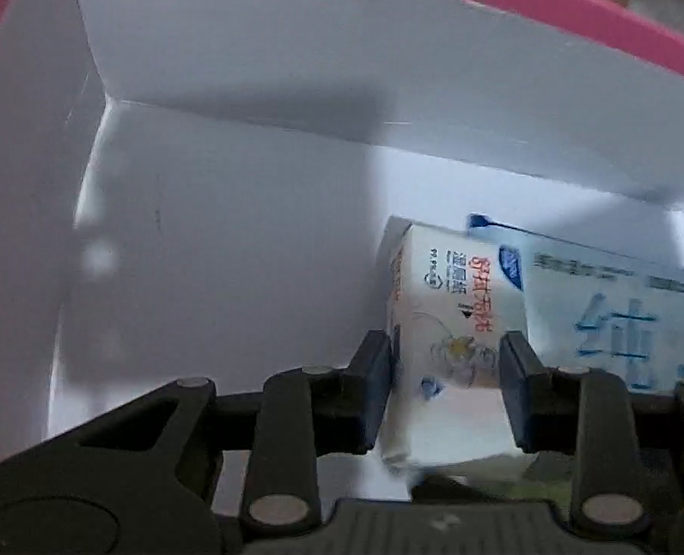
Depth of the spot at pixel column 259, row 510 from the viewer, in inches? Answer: Maybe 2.6 inches.
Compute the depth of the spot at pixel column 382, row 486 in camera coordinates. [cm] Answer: I'd estimate 18.7 centimeters.
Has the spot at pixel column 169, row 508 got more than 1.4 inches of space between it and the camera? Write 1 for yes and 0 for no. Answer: 1
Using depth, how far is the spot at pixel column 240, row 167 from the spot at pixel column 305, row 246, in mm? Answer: Looks like 37 millimeters.
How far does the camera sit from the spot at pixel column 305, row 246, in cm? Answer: Maybe 20.1 centimeters.
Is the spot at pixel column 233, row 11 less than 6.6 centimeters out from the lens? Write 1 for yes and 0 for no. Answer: 0
